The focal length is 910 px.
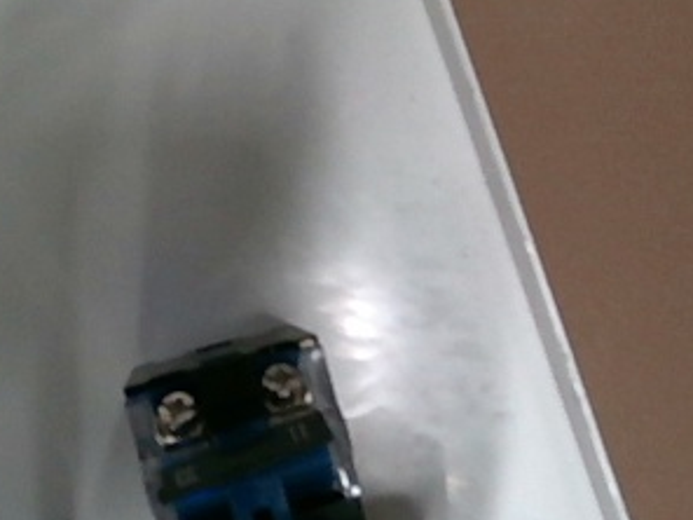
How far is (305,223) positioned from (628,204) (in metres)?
0.181

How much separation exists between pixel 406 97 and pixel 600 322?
0.559 ft

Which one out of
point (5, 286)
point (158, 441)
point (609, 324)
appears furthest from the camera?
point (609, 324)

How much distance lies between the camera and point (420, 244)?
17.2 centimetres

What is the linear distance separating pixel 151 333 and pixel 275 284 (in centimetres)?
2.5

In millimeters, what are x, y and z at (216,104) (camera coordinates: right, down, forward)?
(-24, -29, 168)

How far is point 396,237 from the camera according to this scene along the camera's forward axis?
0.171m

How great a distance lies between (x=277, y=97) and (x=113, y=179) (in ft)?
0.111

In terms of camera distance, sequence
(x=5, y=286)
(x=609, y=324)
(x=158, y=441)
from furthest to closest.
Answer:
(x=609, y=324), (x=5, y=286), (x=158, y=441)

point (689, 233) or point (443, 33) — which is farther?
point (689, 233)

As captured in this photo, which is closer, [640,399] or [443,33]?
[443,33]

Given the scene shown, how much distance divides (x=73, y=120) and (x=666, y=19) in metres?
0.230

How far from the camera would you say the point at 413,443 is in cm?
17.2

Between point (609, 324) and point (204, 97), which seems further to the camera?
point (609, 324)

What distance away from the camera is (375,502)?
171mm

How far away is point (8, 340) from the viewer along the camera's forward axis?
16.3 centimetres

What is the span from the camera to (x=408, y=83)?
171mm

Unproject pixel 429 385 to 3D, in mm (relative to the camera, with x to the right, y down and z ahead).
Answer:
(15, 24, 172)

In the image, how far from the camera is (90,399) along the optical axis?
165mm

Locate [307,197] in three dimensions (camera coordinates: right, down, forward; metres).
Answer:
(-0.007, -0.012, 0.169)

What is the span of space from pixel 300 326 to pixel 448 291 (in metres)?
0.029

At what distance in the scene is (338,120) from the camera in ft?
0.557

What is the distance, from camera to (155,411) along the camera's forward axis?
5.36 inches
